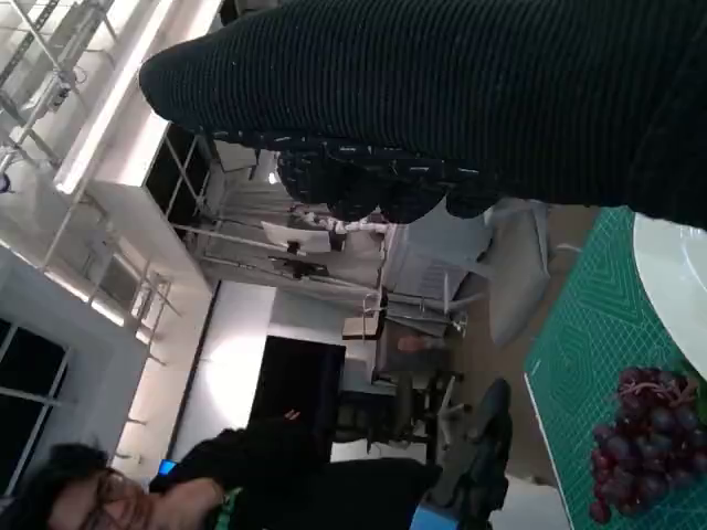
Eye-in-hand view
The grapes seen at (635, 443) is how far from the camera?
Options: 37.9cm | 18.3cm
37.9cm
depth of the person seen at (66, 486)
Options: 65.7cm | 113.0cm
65.7cm
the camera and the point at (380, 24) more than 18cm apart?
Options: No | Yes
No
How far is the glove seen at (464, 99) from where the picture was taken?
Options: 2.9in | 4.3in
2.9in
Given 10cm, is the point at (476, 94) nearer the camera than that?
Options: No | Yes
Yes
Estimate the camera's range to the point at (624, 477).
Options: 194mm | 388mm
388mm
